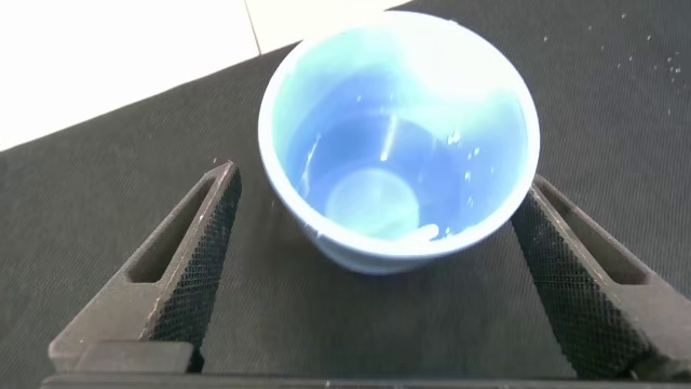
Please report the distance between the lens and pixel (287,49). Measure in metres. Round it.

0.23 m

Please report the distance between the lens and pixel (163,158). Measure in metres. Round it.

0.20 m

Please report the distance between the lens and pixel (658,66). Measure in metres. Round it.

0.23 m

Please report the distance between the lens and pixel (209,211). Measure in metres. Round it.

0.10 m

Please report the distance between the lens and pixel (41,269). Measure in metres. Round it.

0.19 m

